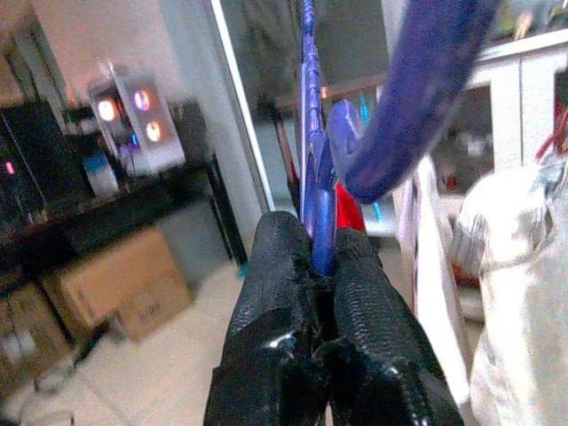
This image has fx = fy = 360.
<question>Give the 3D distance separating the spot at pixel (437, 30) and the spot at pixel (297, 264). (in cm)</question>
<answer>5 cm</answer>
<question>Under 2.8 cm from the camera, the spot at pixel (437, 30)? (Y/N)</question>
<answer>N</answer>
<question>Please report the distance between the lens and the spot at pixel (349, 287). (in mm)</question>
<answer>68 mm</answer>
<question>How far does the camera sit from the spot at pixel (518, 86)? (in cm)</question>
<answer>85 cm</answer>
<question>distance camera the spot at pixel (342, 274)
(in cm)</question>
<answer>7 cm</answer>
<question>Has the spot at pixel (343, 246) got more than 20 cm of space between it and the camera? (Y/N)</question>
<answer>N</answer>
